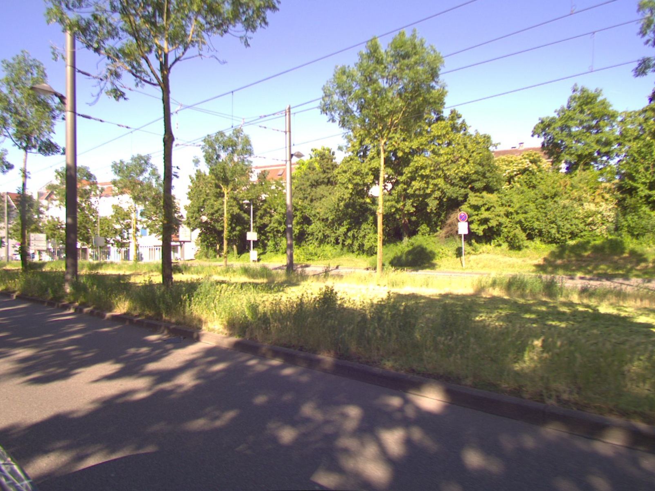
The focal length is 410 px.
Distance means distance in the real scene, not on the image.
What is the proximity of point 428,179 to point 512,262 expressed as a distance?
7532 millimetres

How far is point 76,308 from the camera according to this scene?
9778 millimetres

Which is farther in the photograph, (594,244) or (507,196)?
(507,196)

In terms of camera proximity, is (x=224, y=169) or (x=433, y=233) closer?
(x=224, y=169)

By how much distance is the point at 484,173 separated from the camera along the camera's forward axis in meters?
27.0

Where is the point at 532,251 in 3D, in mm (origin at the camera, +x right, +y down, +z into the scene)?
(11992, 331, 24292)

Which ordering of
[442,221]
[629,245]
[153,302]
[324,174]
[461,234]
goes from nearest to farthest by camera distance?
[153,302], [629,245], [461,234], [442,221], [324,174]

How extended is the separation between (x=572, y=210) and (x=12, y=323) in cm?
2559

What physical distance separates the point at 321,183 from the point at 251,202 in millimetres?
8443

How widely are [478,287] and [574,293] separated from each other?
2.60 meters

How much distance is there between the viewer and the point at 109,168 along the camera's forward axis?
2790cm

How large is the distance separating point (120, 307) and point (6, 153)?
20.6 m

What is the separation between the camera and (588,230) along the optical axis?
23262mm

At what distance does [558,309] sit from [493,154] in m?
19.7

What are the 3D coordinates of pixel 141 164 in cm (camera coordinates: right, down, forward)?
(-1330, -565, 2878)

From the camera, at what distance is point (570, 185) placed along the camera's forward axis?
26540mm

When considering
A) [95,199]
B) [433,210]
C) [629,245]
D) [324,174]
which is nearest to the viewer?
[629,245]

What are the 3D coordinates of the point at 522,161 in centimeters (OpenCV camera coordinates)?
(1279, -535, 2727)

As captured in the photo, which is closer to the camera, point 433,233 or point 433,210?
point 433,210

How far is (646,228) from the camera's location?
21.6 metres

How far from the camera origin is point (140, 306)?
899cm

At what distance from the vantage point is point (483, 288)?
1260cm

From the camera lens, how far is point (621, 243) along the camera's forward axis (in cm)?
2167
